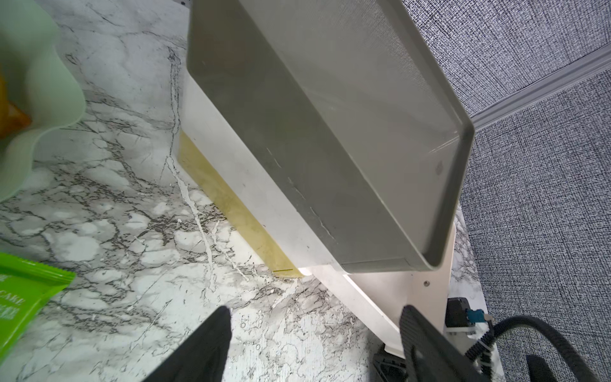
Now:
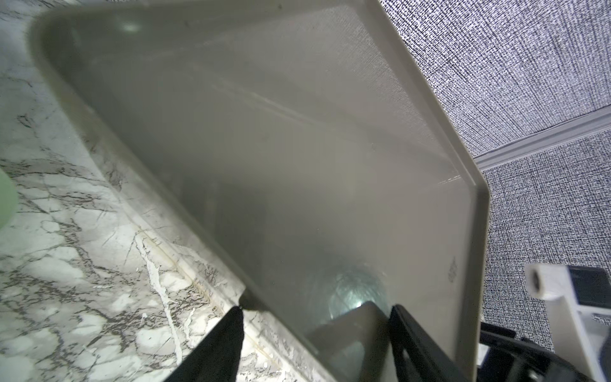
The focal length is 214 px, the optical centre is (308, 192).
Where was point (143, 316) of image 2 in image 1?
[178, 221]
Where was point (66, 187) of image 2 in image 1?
[109, 114]
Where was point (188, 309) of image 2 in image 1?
[214, 221]
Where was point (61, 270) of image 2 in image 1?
[112, 177]
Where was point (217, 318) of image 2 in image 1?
[236, 231]
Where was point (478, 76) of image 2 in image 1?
[460, 31]
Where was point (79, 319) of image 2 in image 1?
[129, 216]
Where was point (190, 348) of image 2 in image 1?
[218, 250]
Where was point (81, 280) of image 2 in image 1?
[128, 187]
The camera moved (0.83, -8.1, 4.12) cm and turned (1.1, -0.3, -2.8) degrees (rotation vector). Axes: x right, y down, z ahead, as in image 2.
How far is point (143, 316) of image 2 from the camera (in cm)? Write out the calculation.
Same point in image 1: (178, 221)
Lens distortion: small, but non-square pixels can throw off triangulation
Depth: about 20.0 cm
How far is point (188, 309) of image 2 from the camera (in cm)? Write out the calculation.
Same point in image 1: (214, 221)
Lens distortion: small, but non-square pixels can throw off triangulation
Depth: about 22.0 cm
